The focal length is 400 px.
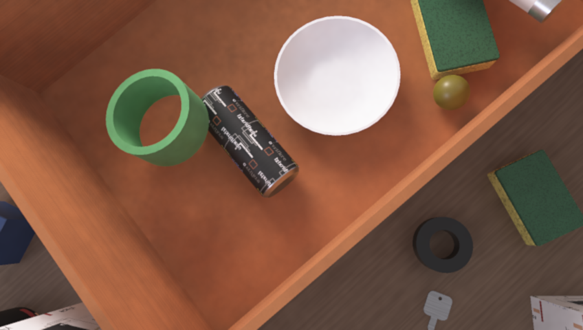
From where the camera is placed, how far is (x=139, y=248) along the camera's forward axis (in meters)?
0.44

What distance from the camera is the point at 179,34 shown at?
20.31 inches

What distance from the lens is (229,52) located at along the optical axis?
19.93 inches

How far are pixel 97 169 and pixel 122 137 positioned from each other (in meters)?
0.12

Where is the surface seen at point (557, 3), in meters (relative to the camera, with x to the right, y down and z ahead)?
(0.261, -0.158, 0.389)

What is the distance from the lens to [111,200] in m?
0.47

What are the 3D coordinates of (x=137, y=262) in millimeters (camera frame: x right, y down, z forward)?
(-158, 100, 407)

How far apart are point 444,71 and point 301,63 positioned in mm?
166

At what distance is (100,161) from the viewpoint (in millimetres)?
497

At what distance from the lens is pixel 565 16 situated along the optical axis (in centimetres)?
47.9

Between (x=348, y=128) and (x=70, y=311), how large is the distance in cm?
33.3

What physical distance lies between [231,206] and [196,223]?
0.152 feet

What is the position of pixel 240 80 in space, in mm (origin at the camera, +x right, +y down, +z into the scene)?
(-64, -107, 499)

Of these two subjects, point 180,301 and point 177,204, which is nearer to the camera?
point 180,301

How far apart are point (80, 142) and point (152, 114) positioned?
3.92 inches

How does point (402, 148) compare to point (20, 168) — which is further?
point (402, 148)

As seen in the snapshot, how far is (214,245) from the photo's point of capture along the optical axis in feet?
1.54

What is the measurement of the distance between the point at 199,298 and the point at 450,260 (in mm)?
285

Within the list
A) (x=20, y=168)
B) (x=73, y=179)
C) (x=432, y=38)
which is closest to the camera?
(x=20, y=168)

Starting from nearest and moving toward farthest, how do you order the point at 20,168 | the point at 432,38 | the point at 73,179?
1. the point at 20,168
2. the point at 73,179
3. the point at 432,38

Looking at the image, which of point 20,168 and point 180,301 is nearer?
point 20,168

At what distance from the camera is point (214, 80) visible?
1.646 feet

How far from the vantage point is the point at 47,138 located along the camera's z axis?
439mm
